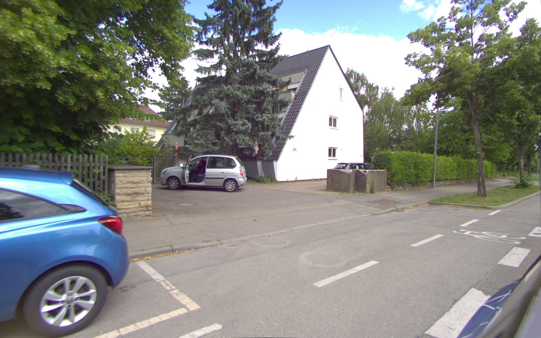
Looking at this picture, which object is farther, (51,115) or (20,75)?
(51,115)

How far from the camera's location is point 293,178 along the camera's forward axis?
2117 cm

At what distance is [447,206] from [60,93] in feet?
41.3

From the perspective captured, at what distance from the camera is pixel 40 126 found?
6.08 metres

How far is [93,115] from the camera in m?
6.34

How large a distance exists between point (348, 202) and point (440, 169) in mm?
12052

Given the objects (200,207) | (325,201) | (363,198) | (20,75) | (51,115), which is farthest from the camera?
(363,198)

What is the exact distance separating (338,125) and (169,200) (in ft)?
65.7

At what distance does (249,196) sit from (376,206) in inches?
187

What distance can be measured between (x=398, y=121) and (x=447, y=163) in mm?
15695

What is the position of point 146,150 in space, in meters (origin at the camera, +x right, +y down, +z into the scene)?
(-9.14, -1.11, 21.27)

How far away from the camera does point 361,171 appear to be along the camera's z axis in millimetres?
13733

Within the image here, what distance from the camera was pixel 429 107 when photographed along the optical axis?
31.6m

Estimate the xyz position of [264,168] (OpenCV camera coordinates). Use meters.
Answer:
(-0.18, 0.20, 20.25)

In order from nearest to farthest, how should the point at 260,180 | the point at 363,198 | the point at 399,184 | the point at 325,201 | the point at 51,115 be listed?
the point at 51,115 < the point at 325,201 < the point at 363,198 < the point at 399,184 < the point at 260,180

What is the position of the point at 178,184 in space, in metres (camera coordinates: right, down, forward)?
(-3.97, 0.82, 12.59)

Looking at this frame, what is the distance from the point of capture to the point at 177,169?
12.6m

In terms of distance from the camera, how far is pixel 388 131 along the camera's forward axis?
3355 centimetres

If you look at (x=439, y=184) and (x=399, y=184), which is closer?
(x=399, y=184)

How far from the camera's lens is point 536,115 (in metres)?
19.0

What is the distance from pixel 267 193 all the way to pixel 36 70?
8.81 metres

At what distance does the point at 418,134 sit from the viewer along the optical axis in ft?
115
